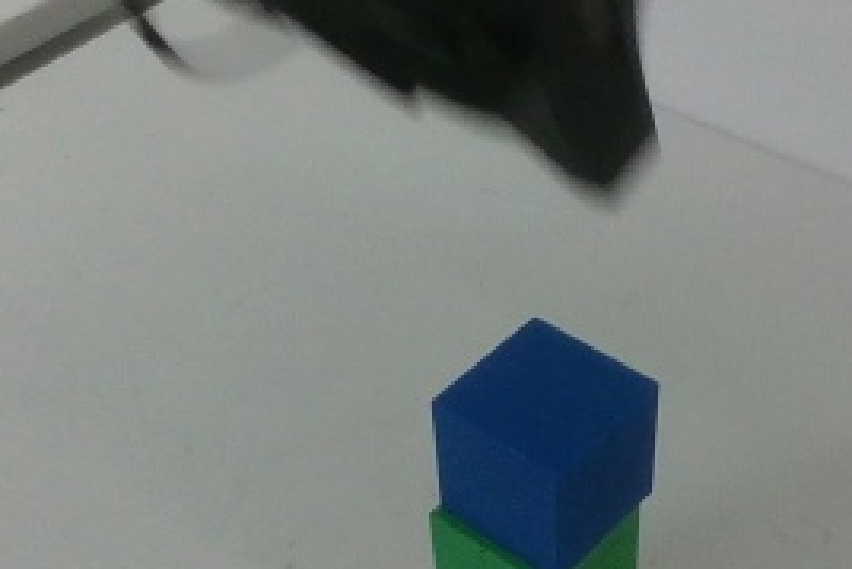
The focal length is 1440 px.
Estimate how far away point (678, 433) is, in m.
0.617
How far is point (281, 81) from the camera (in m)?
0.803
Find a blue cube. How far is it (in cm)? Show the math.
Pixel: (548, 414)
Edges: (452, 384), (637, 502)
Size in pixels = √((637 − 452)² + (502 − 384)²) = 219 px
Real size ≈ 7.0 cm
Depth = focal length × real size / size in pixels = 1440 × 7.0 / 219 = 46.0 cm
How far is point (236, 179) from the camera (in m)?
0.742
